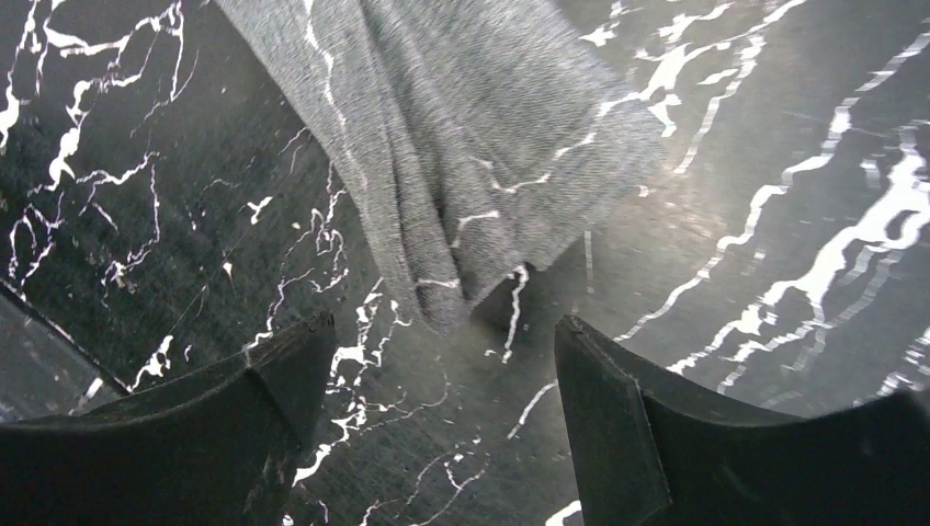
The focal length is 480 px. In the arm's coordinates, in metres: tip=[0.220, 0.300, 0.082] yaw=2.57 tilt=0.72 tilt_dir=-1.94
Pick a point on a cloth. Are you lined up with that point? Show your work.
Cloth: at (486, 132)
Spot straight below the gripper: (457, 301)
Gap right in the picture ≈ 0.009 m
Gap up in the picture ≈ 0.063 m
Picture right, in the arm's axes = (cos(yaw), sin(yaw)) = (cos(2.57), sin(2.57)) = (-0.841, 0.541)
Picture up, in the arm's axes = (-sin(yaw), cos(yaw)) = (-0.541, -0.841)
Move = gap right * picture right + gap up * picture up = 0.009 * (-0.841, 0.541) + 0.063 * (-0.541, -0.841) = (-0.042, -0.048) m
Goal = tip + move = (0.220, 0.300) + (-0.042, -0.048) = (0.178, 0.252) m
Distance to move = sqrt((-0.042)^2 + (-0.048)^2) = 0.064 m
Lined up (within 0.02 m)? 0.064 >= 0.02, so no
